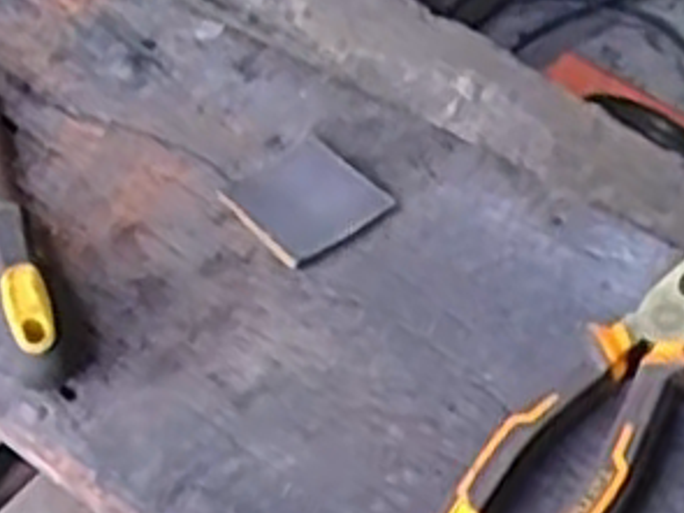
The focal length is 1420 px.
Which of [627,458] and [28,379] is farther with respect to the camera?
[28,379]

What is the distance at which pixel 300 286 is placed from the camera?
64.1cm

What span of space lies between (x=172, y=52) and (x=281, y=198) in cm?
13.7

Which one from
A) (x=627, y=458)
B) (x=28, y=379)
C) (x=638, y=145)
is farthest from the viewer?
(x=638, y=145)

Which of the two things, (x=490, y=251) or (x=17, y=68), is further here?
(x=17, y=68)

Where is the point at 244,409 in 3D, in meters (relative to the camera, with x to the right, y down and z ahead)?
(-0.042, 0.065, 0.606)

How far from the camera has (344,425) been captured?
594 millimetres

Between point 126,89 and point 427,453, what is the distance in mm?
280

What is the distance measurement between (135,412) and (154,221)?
0.364 ft

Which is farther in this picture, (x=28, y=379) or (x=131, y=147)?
(x=131, y=147)

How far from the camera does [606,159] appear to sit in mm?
1075

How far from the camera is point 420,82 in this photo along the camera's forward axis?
1.171 metres

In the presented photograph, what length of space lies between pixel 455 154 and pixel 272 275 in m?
0.111

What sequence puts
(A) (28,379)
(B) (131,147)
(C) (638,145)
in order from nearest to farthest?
(A) (28,379), (B) (131,147), (C) (638,145)

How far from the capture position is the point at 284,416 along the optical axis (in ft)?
1.971

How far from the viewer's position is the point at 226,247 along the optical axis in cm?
66.4

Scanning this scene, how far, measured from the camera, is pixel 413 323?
0.624 m

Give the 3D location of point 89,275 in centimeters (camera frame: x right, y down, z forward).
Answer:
(-11.8, 0.9, 66.2)

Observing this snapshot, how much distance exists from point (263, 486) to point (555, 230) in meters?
0.178

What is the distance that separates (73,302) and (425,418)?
17.3 cm

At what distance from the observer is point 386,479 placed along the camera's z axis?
1.886 feet

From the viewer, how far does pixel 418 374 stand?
608 mm

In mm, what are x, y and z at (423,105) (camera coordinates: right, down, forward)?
(67, -124, 1166)
